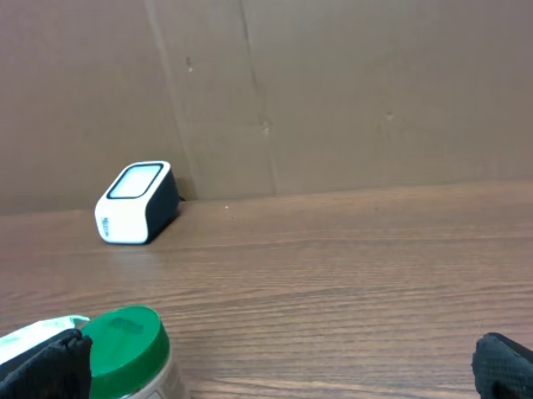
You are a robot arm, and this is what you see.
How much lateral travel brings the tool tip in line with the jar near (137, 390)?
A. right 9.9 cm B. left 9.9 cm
B

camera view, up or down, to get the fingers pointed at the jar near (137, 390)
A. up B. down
B

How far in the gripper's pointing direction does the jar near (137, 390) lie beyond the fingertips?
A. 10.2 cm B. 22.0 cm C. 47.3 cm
A

